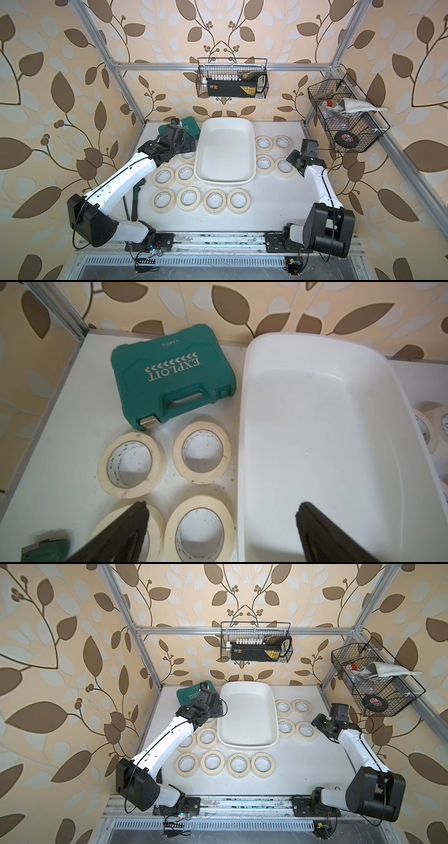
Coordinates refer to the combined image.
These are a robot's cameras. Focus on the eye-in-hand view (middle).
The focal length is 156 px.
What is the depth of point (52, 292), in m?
0.370
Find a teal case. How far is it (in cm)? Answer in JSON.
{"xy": [169, 379], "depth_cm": 33.5}
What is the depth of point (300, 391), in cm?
40.0
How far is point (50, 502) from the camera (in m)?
0.292
